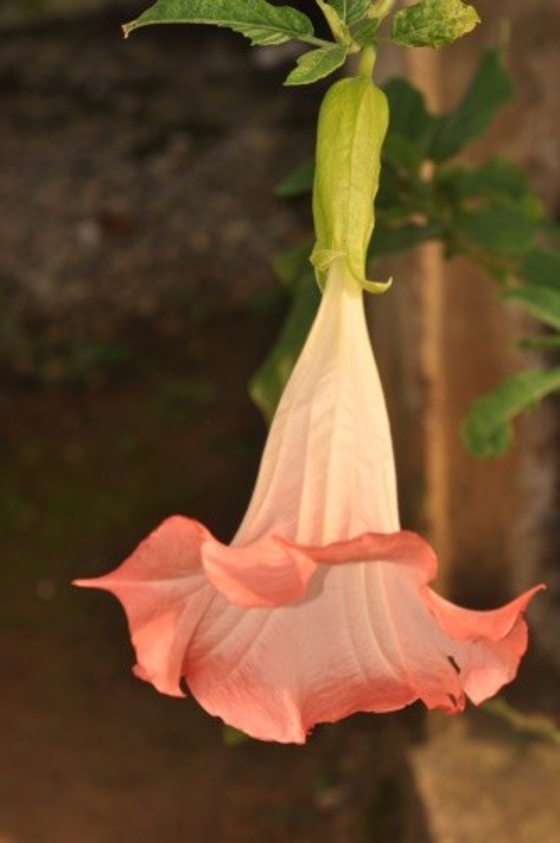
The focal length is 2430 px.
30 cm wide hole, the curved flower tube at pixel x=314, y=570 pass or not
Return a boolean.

true

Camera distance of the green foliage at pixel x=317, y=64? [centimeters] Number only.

84.5

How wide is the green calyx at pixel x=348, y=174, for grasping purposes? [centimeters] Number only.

2.3

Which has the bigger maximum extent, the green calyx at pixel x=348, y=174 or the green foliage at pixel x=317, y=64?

green calyx

